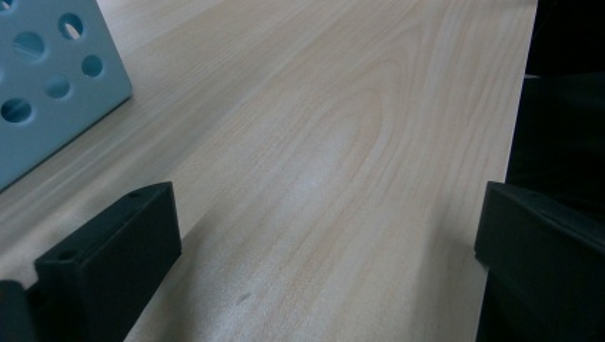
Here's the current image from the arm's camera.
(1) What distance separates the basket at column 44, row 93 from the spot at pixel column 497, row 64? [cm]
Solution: approximately 20.6 centimetres
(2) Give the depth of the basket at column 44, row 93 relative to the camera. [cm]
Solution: approximately 10.9 centimetres
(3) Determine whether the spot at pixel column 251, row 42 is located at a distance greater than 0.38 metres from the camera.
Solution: no
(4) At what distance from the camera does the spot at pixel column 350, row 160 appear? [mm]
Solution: approximately 121 millimetres
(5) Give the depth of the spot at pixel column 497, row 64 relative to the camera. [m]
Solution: approximately 0.165 metres
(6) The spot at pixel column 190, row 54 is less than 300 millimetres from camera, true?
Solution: yes
